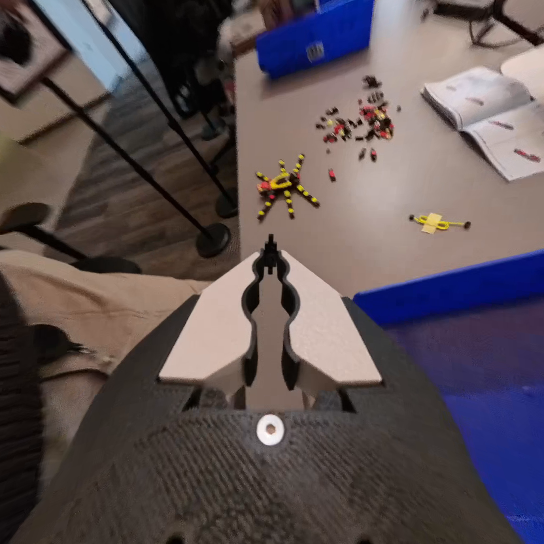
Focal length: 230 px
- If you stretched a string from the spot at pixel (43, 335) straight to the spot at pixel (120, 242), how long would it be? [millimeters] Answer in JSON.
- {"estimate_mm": 1856}
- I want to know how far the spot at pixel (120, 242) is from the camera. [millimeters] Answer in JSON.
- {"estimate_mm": 1778}
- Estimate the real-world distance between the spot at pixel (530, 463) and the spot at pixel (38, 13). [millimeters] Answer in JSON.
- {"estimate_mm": 1268}
